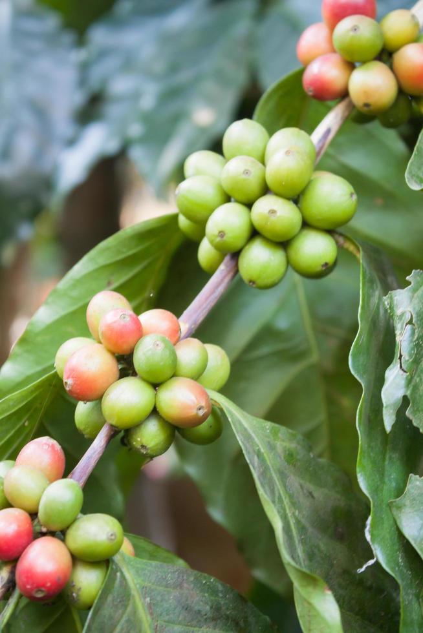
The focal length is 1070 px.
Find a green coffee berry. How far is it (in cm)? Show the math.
Pixel: (94, 537)
Edges: (65, 543), (123, 532)
Apparent size = sqrt((123 - 65)**2 + (543 - 532)**2) = 59 px
Real size ~ 1.4 cm
Depth = focal length * real size / apparent size = 1070 * 1.4 / 59 = 25.4 cm
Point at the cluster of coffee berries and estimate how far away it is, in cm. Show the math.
Pixel: (260, 210)
Edges: (185, 174), (336, 227)
Apparent size = sqrt((336 - 185)**2 + (227 - 174)**2) = 160 px
Real size ~ 4.4 cm
Depth = focal length * real size / apparent size = 1070 * 4.4 / 160 = 29.4 cm
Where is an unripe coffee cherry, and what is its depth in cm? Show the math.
Pixel: (43, 569)
Edges: (30, 599), (57, 539)
Apparent size = sqrt((57 - 30)**2 + (599 - 539)**2) = 66 px
Real size ~ 1.5 cm
Depth = focal length * real size / apparent size = 1070 * 1.5 / 66 = 24.3 cm
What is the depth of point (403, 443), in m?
0.28
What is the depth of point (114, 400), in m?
0.26
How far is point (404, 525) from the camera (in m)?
0.26
